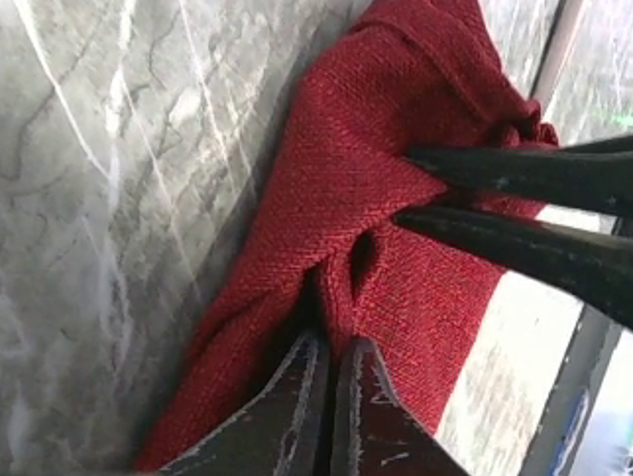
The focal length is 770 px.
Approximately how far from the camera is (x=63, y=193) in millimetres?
109

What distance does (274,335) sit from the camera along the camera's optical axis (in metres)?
0.14

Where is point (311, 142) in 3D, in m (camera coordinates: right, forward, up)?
(-0.001, 0.138, 0.017)

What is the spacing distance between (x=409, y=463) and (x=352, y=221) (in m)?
0.06

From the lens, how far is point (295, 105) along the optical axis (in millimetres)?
142

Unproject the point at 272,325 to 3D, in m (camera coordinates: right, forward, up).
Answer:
(-0.007, 0.134, -0.015)

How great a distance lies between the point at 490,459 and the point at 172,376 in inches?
9.12

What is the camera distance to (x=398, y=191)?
0.447 feet

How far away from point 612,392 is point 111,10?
1.878 feet

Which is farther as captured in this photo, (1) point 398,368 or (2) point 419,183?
(1) point 398,368

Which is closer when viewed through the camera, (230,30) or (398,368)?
(230,30)

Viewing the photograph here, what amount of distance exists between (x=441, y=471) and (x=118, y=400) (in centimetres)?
6.5

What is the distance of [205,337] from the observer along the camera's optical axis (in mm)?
136

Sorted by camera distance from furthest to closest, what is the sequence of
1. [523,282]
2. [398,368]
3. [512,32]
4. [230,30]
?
[523,282] → [512,32] → [398,368] → [230,30]

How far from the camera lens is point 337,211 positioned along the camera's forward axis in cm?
13.3

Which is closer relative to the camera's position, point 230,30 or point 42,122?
point 42,122

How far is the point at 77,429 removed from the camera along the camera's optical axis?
0.400 ft

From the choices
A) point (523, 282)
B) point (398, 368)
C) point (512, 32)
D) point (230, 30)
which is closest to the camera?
point (230, 30)

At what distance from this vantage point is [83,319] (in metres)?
0.12

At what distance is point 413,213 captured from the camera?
144 millimetres

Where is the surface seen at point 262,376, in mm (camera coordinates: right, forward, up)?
(-9, 138, -25)

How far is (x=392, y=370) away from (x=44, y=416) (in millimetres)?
76

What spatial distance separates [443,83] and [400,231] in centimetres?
2.9
